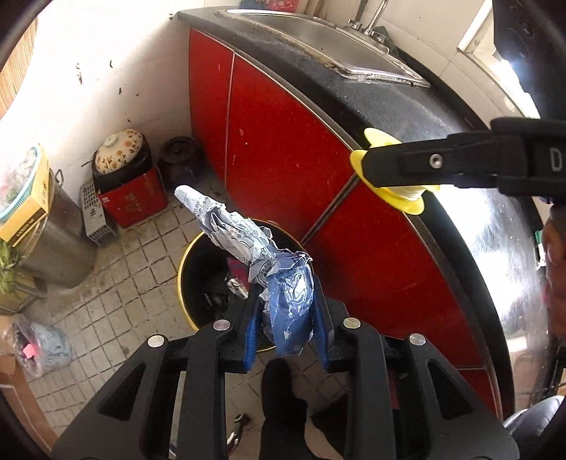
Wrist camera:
From the camera's point of view, is the surface at (289, 338) more than 7 inches away?
Answer:
nope
I'm wondering how far the surface at (201, 212) is from the surface at (242, 323). Give it in inches. Reply in plain English.
Answer:
The distance from the surface at (242, 323) to the surface at (201, 212) is 3.0 inches.
Find any bin. Give the pixel, then the depth in inches.
Answer:
(183, 280), 13.4 inches
